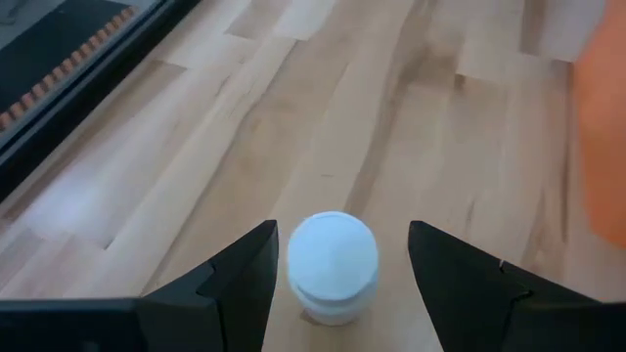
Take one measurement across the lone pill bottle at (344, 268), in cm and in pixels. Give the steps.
Actual size ≈ 3.5 cm
Endpoints: (288, 268), (378, 268)
Apparent size = 378 - 288 = 90 px
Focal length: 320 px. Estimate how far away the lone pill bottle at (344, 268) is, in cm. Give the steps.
Distance from the camera = focal length × actual size / apparent size = 320 × 3.5 / 90 = 12.4 cm
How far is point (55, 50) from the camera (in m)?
1.67
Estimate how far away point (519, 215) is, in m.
0.20
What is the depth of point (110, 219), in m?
0.22
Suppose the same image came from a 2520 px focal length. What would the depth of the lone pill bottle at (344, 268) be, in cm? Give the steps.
Distance from the camera = focal length × actual size / apparent size = 2520 × 3.5 / 90 = 98.0 cm
